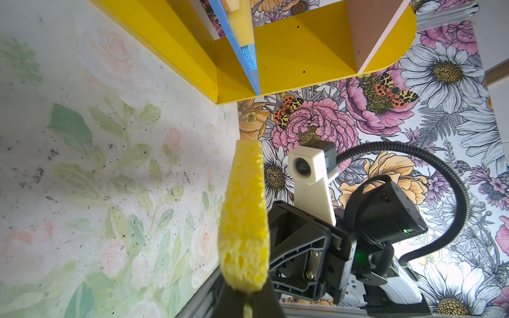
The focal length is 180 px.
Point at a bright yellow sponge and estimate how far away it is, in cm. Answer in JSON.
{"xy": [244, 239], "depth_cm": 5.8}
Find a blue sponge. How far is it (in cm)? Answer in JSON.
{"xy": [248, 50], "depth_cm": 33.4}
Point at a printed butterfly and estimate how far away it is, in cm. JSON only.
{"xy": [398, 96], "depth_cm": 71.9}
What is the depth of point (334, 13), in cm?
48.4
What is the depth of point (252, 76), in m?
0.417
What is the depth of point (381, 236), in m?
0.207
